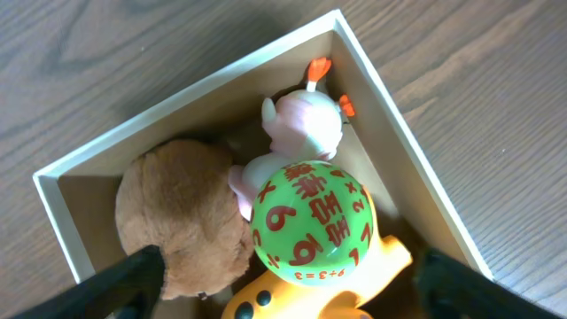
is the tan furry toy @ (178, 213) more than 4 inches across
(yes/no) No
Taking the tan furry toy @ (178, 213) as the fixed target, in which direction, right or left, must the yellow-orange toy @ (272, 299) travel within the frame? Left
Given that the green ball-like toy @ (312, 225) won't move, must the tan furry toy @ (178, 213) go left or right to reach it? Right
On screen, must the yellow-orange toy @ (272, 299) move down or up to reach the tan furry toy @ (178, 213)? Up
Considering only the vertical axis of the image, is the green ball-like toy @ (312, 225) down or up from the yellow-orange toy @ (272, 299)? Up
